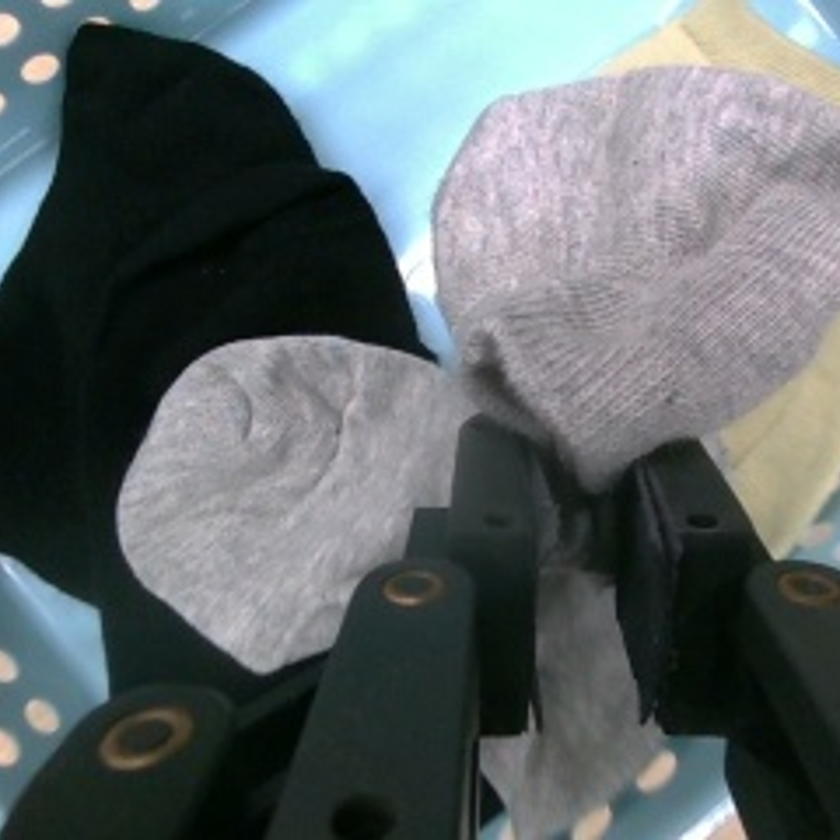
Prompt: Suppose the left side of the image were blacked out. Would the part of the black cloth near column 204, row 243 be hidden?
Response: yes

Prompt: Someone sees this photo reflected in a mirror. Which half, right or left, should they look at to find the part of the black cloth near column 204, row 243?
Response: right

